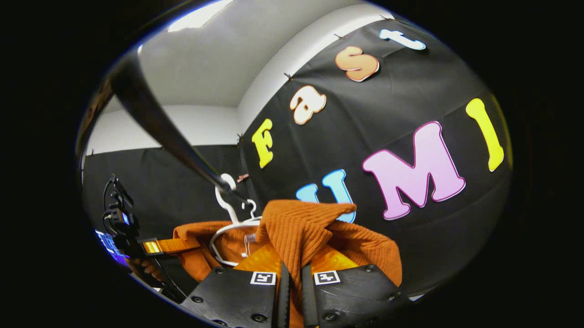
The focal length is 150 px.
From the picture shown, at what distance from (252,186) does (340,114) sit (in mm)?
853

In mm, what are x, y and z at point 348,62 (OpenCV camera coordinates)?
(269, -576, 484)

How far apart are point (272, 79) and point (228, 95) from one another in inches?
38.13

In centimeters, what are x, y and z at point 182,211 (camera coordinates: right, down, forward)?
(-75.8, 34.1, 73.7)

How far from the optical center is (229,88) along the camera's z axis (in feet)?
6.104

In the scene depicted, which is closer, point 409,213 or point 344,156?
point 409,213

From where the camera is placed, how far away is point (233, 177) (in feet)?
3.594

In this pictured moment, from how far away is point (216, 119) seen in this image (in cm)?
193.9

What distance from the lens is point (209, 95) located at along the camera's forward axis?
1.794m

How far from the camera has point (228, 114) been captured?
212.0 cm

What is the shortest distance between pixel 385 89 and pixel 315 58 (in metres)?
0.508

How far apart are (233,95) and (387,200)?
263.1 centimetres

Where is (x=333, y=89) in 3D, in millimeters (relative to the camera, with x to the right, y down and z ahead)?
(192, -422, 574)

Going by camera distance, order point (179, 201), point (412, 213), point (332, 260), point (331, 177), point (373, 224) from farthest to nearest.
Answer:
1. point (179, 201)
2. point (331, 177)
3. point (373, 224)
4. point (412, 213)
5. point (332, 260)

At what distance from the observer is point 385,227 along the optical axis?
0.424 metres

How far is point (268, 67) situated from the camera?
1.641 meters

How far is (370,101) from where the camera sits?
0.458 metres

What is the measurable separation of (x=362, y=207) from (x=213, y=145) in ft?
4.079

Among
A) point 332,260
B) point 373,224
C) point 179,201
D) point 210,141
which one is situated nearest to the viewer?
point 332,260

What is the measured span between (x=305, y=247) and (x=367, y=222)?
0.515 meters

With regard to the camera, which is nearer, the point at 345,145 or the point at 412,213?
the point at 412,213

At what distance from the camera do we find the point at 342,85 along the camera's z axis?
0.538 metres

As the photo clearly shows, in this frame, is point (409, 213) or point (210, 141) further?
point (210, 141)
